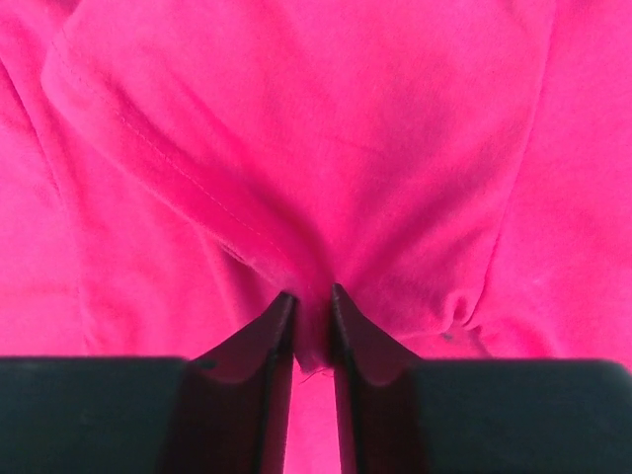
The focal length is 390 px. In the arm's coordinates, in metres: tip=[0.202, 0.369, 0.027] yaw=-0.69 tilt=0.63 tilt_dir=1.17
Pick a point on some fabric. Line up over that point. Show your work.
Fabric: pixel (209, 157)
Spot straight below the gripper: (312, 291)
Gap right in the image ≈ -0.037 m
Gap up in the image ≈ 0.050 m
Image right, in the arm's axes = (cos(yaw), sin(yaw)) = (cos(-0.69), sin(-0.69)) = (0.771, -0.637)
Image up, in the arm's axes = (-sin(yaw), cos(yaw)) = (0.637, 0.771)
Move = gap right * image right + gap up * image up = -0.037 * (0.771, -0.637) + 0.050 * (0.637, 0.771) = (0.003, 0.062) m
Goal = tip + move = (0.202, 0.369) + (0.003, 0.062) = (0.205, 0.431) m
Length of the move = sqrt(0.003^2 + 0.062^2) = 0.062 m
Already lined up (within 0.02 m)? 0.062 >= 0.02, so no
